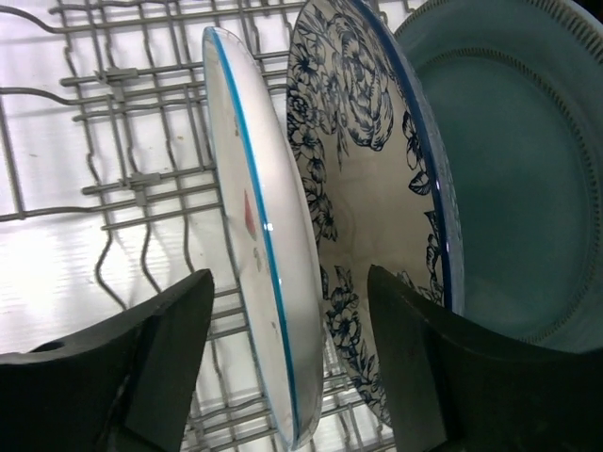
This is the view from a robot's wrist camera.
[request] If the teal plate located at column 509, row 169 were pushed directly toward the centre of the photo, which way would it move in the image, left or right?
[reply] left
[request] To move the teal plate located at column 509, row 169 away from the middle of the image, do I slide it right or left?
[reply] right
